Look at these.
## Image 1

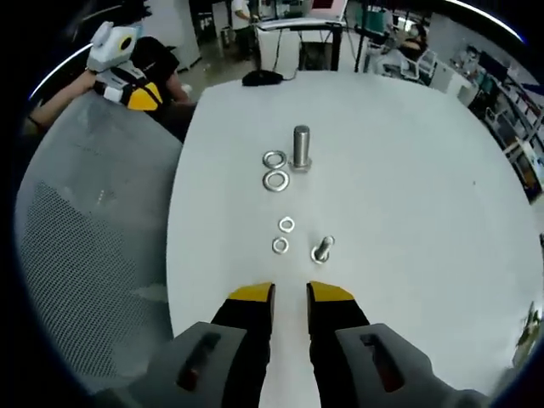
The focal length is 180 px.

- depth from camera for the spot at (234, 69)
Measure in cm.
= 222.9
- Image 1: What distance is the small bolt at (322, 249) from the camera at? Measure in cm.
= 15.2
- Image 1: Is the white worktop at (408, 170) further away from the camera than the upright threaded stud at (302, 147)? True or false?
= True
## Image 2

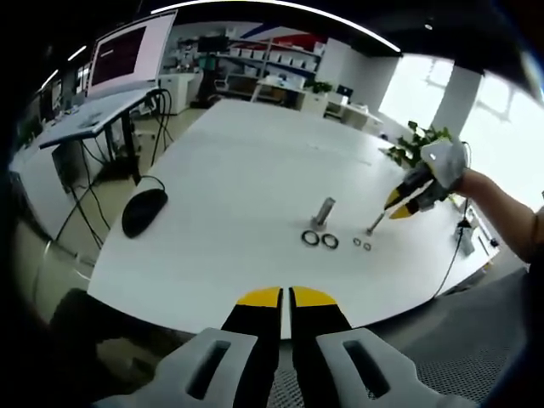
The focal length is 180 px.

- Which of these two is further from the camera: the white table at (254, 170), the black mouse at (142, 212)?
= white table
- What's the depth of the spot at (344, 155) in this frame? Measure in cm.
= 68.1
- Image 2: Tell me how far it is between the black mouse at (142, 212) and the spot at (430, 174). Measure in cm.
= 50.9
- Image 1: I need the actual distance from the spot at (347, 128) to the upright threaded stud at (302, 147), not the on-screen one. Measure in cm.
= 14.6
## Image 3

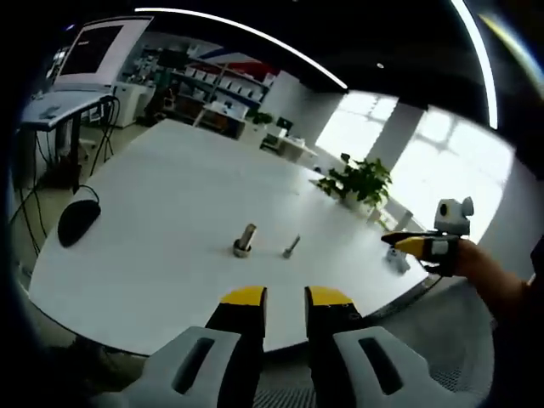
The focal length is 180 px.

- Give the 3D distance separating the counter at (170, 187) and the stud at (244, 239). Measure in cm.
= 24.2
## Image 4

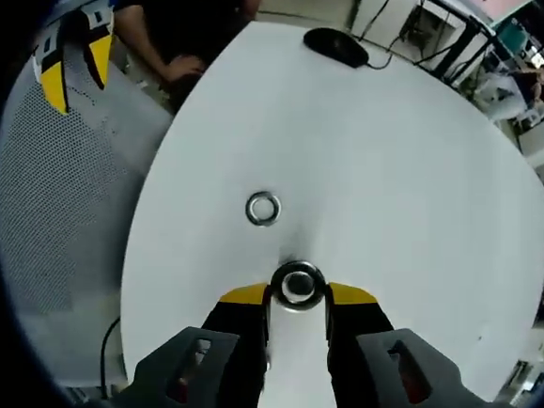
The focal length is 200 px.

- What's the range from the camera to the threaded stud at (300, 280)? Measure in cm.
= 12.9
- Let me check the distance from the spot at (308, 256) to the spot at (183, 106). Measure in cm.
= 24.9
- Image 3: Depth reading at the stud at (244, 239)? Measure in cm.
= 32.1
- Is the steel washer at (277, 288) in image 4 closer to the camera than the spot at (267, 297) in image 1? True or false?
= False
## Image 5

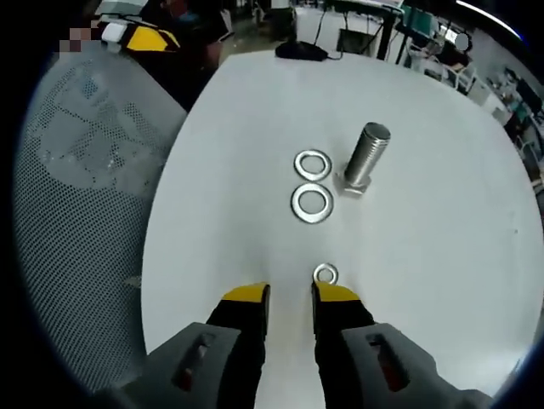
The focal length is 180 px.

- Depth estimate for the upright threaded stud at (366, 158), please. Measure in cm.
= 11.1
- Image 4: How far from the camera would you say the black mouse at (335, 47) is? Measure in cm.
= 22.1
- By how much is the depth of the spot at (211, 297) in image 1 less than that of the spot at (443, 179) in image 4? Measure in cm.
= 2.8
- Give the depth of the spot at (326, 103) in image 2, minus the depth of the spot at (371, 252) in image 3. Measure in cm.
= 194.5
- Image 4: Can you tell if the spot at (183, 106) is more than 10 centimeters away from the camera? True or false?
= True
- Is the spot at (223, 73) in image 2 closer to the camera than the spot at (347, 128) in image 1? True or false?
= False
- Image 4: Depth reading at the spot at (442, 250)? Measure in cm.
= 18.3
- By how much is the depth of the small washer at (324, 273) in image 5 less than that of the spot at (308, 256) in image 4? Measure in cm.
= 6.6
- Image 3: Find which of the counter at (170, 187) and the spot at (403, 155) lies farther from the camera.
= spot at (403, 155)
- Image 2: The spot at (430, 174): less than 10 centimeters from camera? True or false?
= False
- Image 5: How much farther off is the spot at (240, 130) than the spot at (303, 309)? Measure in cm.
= 7.5
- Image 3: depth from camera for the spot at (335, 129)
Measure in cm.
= 390.5
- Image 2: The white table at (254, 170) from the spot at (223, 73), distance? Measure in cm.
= 517.2
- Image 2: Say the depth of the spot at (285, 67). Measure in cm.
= 395.5
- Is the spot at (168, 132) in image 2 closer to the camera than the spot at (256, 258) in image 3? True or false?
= False
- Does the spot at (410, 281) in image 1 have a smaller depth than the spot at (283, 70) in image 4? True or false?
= True
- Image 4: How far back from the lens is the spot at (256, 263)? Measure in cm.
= 19.2
